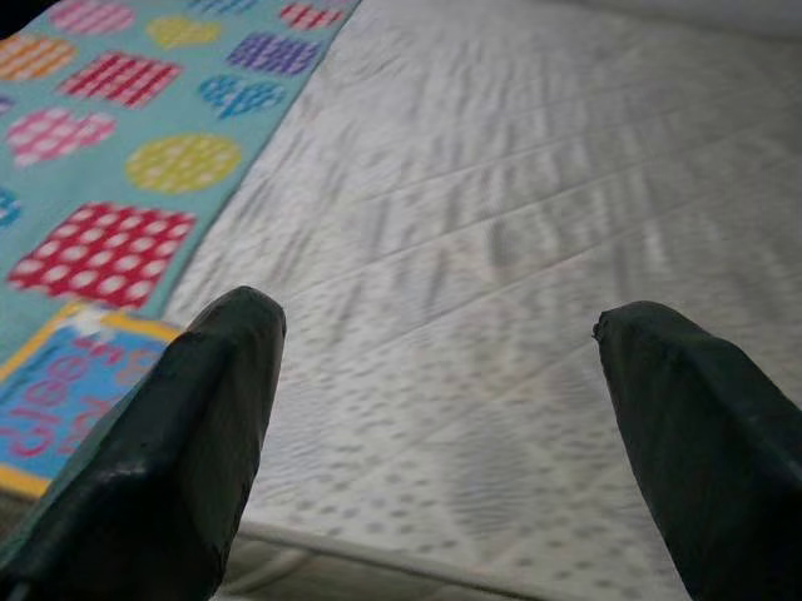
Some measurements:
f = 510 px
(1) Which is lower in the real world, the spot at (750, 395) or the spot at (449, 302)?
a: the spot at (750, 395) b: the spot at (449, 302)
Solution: b
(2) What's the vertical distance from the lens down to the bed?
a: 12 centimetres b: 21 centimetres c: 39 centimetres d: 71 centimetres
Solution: c
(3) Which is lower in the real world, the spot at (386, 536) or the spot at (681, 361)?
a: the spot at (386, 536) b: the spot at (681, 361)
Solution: a
